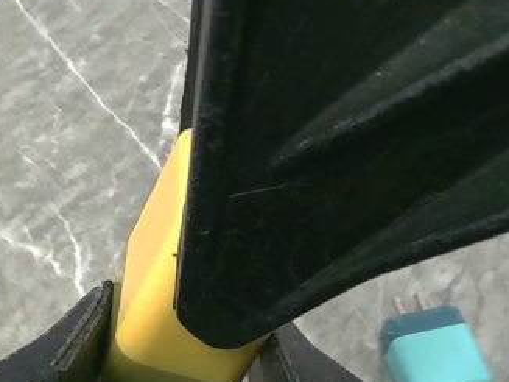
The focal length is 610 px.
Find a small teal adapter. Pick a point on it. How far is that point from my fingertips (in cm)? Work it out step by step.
Where the fingertips would meet: at (186, 305), depth: about 14.9 cm
Small teal adapter: at (435, 362), depth: about 29.8 cm
Ahead = object depth - fingertip depth = 29.8 - 14.9 = 14.9 cm
Right of the fingertips: about 11.6 cm
Down from the fingertips: about 4.6 cm
Total distance = sqrt(ahead^2 + right^2 + down^2) = sqrt(14.9^2 + 11.6^2 + 4.6^2) = 19.4 cm
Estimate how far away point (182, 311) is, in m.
0.097
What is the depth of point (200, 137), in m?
0.077
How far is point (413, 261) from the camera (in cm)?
8.8
